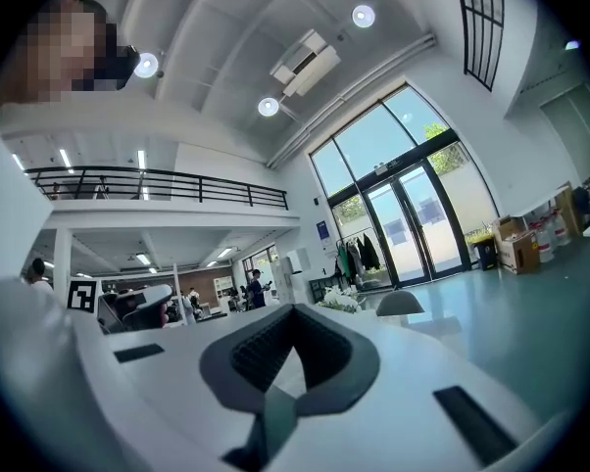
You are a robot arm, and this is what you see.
- farther from viewpoint pixel column 292, row 222 vs pixel column 431, row 277: pixel column 292, row 222
- Euclidean pixel column 242, row 120–pixel column 243, row 190: 8 feet
- pixel column 243, row 190 depth (from camera): 13 feet
- measured depth of pixel column 231, row 263: 23 feet
- straight-line distance pixel column 292, row 222 to pixel column 352, row 261: 7 feet
- nearer the camera, pixel column 242, row 120 or pixel column 387, row 114: pixel column 387, row 114
